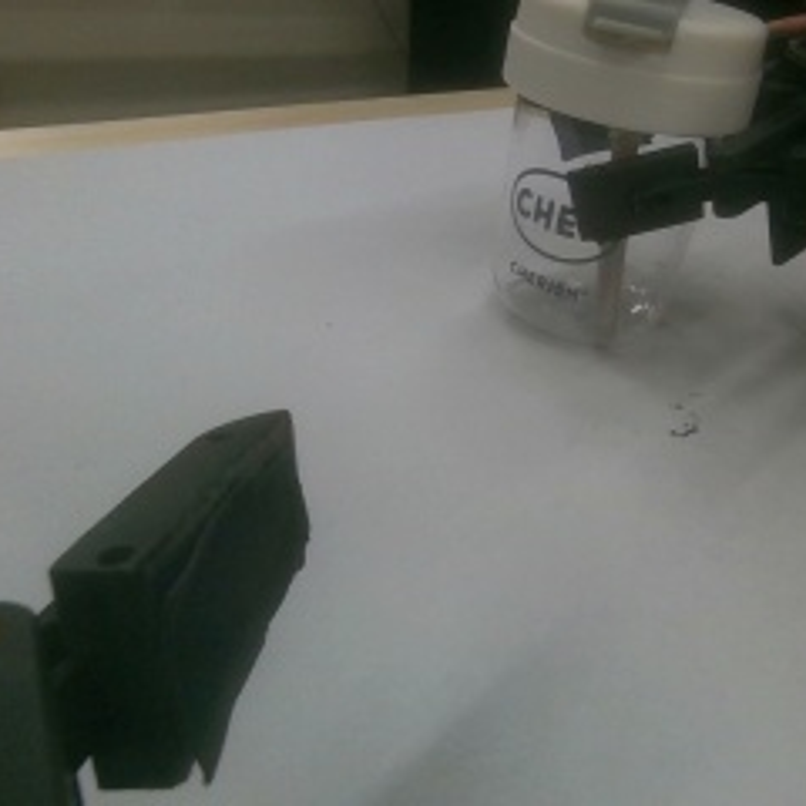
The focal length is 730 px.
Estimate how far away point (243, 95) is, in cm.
154.8
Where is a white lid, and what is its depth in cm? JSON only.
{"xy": [629, 82], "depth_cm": 20.8}
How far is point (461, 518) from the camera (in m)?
0.201
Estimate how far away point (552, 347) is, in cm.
27.7
